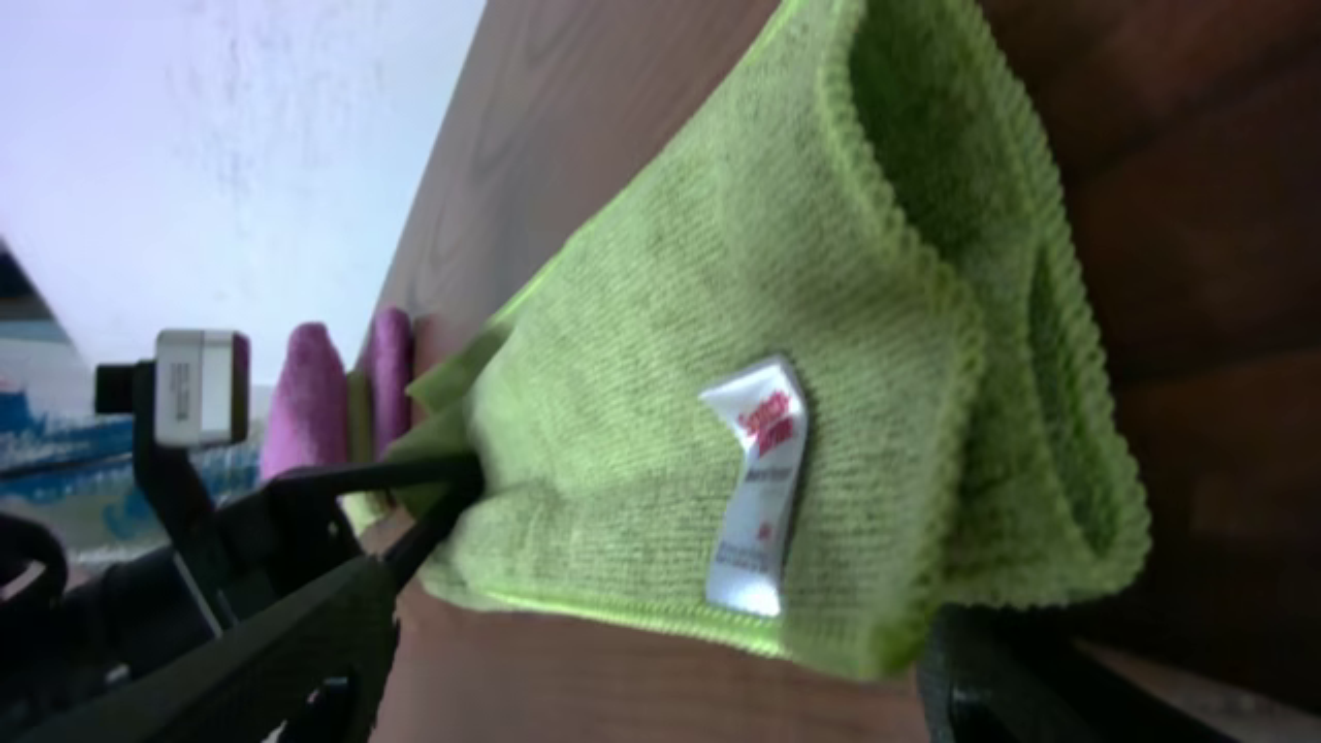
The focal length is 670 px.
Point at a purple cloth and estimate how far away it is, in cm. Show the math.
Position in the image: (304, 442)
Edges: (273, 401), (345, 401)
Size in the image = 345 - 273 = 72 px
True size: about 5.0 cm
Distance = focal length * true size / size in the image = 670 * 5.0 / 72 = 46.5 cm
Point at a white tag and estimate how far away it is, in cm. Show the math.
Position in the image: (758, 403)
Edges: (752, 369), (759, 614)
Size in the image = sqrt((759 - 752)^2 + (614 - 369)^2) = 245 px
True size: about 3.8 cm
Distance = focal length * true size / size in the image = 670 * 3.8 / 245 = 10.4 cm
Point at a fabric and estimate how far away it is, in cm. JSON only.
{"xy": [836, 230], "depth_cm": 8.5}
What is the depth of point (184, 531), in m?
0.227
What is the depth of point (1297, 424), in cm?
6.5
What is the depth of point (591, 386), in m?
0.166
